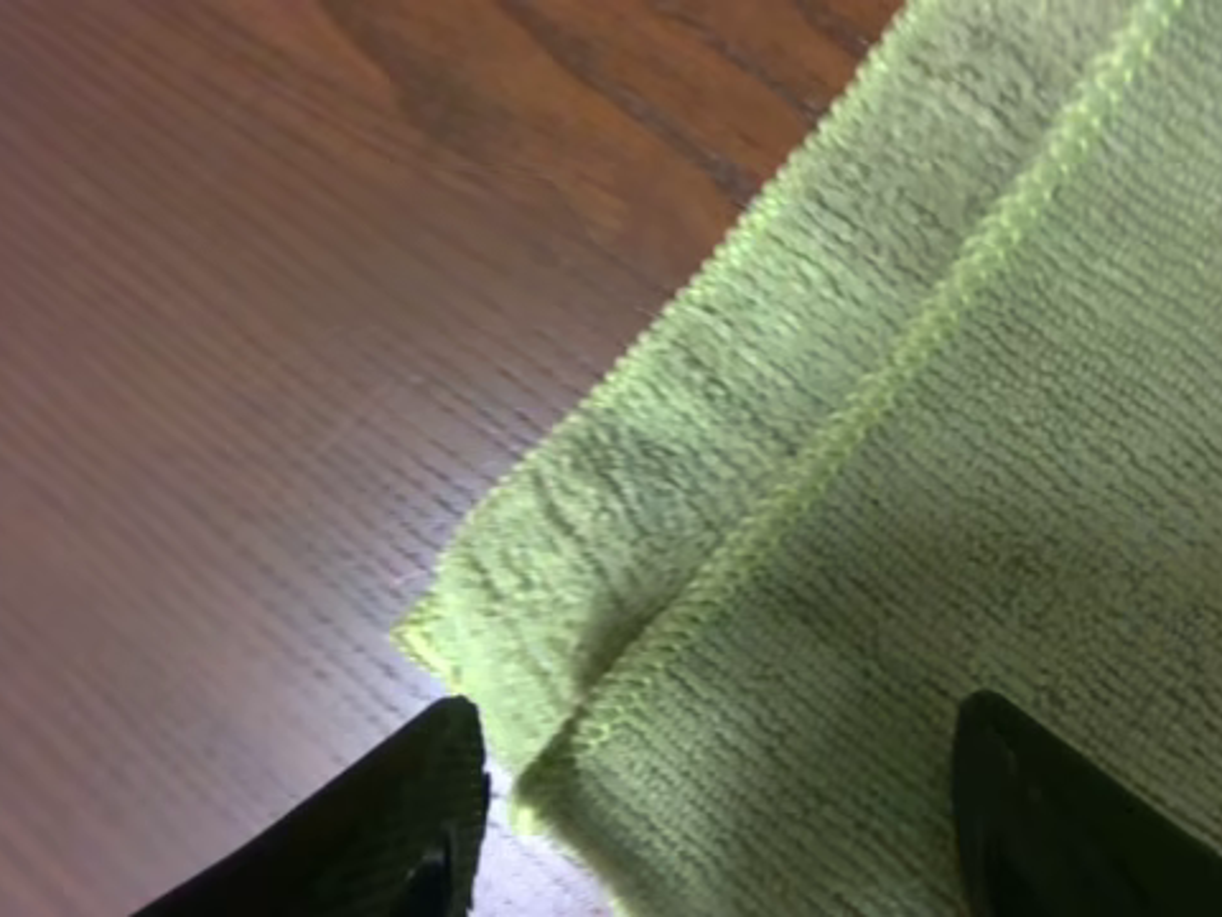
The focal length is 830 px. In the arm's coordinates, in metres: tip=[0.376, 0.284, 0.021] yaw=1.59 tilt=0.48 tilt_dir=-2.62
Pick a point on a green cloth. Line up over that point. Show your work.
Green cloth: at (1052, 434)
Going straight down, the gripper lands at: (750, 692)
Gap right in the picture ≈ 0.041 m
Gap up in the picture ≈ 0.037 m
Picture right, in the arm's axes = (cos(yaw), sin(yaw)) = (cos(1.59), sin(1.59)) = (-0.019, 1.000)
Picture up, in the arm's axes = (-sin(yaw), cos(yaw)) = (-1.000, -0.019)
Move = gap right × picture right + gap up × picture up = 0.041 × (-0.019, 1.000) + 0.037 × (-1.000, -0.019) = (-0.038, 0.040) m
New position = tip + move = (0.376, 0.284) + (-0.038, 0.040) = (0.338, 0.324) m
Distance to move = √((-0.038)² + 0.040²) = 0.055 m
Lined up to begin with (within 0.02 m)? 0.055 ≥ 0.02, so no
